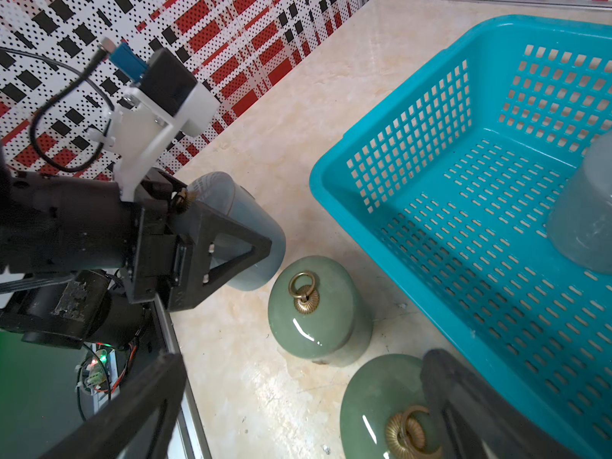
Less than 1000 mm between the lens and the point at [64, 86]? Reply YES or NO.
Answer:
YES
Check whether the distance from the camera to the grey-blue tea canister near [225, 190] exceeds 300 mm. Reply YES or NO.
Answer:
NO
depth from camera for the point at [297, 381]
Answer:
276 mm.
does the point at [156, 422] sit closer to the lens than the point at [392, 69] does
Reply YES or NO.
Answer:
YES
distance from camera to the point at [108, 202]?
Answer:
About 158 mm.
